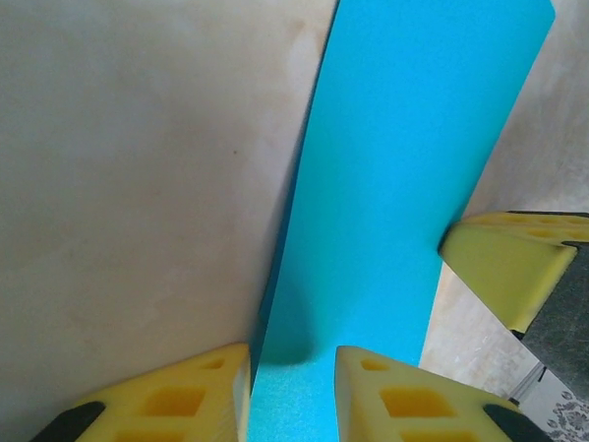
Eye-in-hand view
Comparing pixel (173,137) with pixel (541,376), the object at greater depth is pixel (541,376).
Between pixel (407,280) and pixel (209,308), the one that lies farther from the camera is pixel (407,280).
Looking at pixel (185,122) and pixel (350,269), the one further back is pixel (350,269).
The distance between the camera and pixel (76,375) comes out to 2.6 in.
The distance of pixel (350,269) from pixel (209,308) is about 1.8 in.
